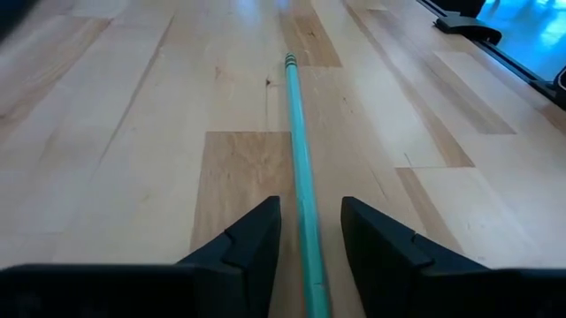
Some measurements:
Q: What depth would a depth sensor at the camera report for point (188, 180) (centimeters)? Just the number.
A: 12.5
Q: Would you say point (312, 225) lies more than 30 cm from where the camera is? Answer yes or no.
A: no
Q: Which one is closer up, point (79, 64) or point (324, 193)?
A: point (324, 193)
